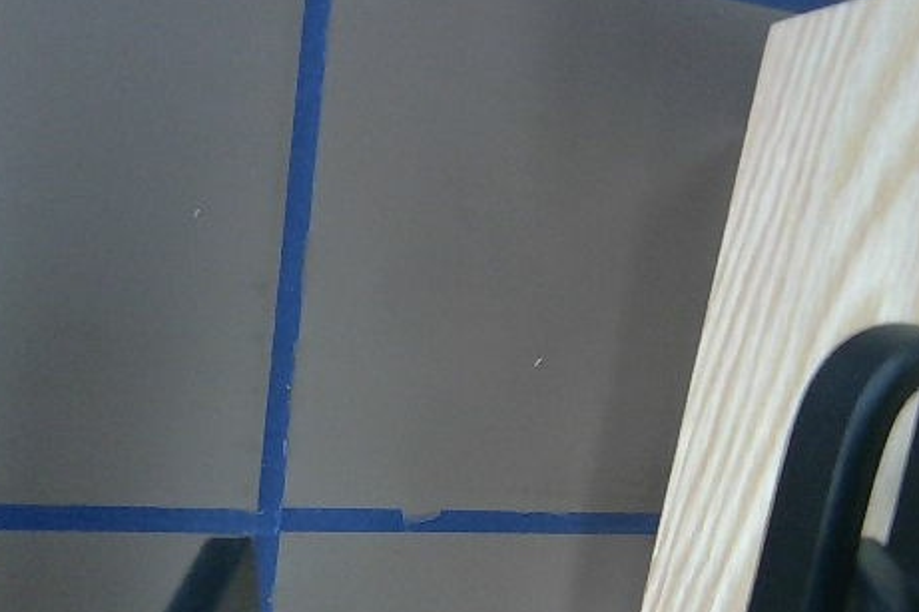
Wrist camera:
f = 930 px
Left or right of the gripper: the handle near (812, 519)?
It's right for the handle near (812, 519).
